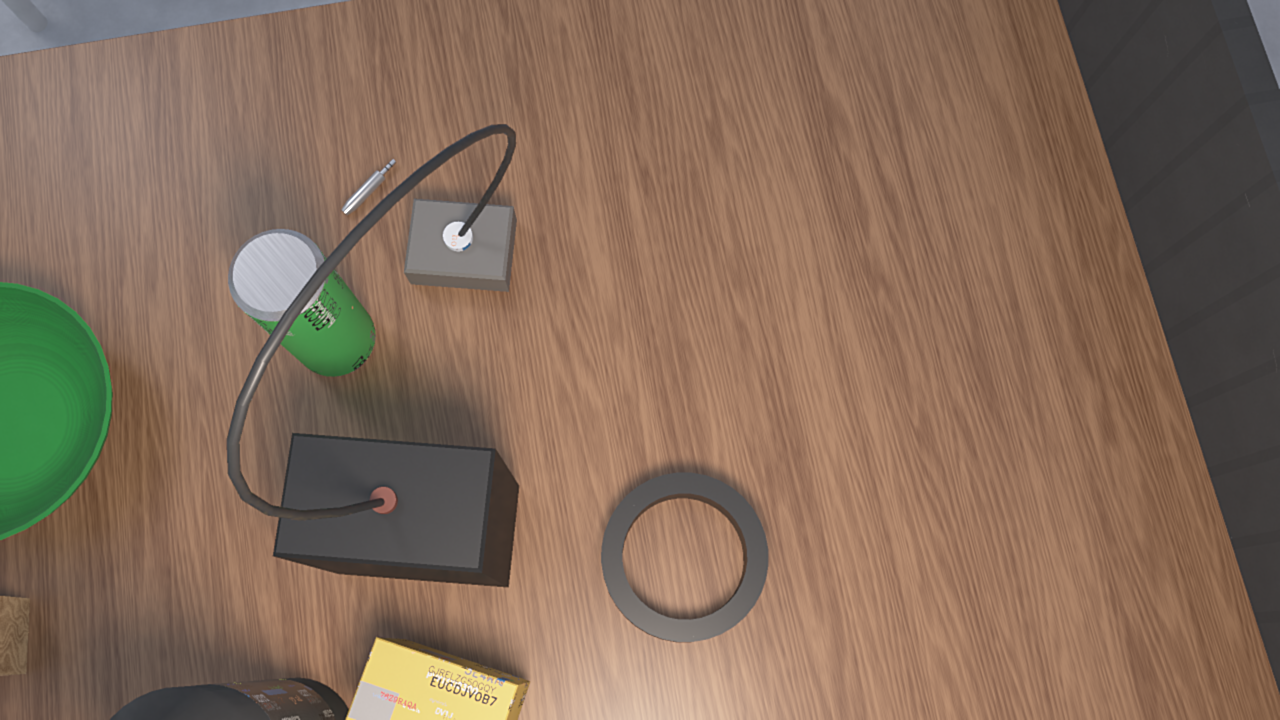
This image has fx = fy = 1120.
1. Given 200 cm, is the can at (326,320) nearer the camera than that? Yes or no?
yes
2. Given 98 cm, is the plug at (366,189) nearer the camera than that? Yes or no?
yes
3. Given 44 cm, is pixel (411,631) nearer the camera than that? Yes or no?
no
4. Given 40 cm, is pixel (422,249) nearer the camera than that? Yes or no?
no
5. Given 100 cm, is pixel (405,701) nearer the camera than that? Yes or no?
yes
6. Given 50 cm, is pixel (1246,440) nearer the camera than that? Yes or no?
no
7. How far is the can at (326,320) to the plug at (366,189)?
about 15.1 cm
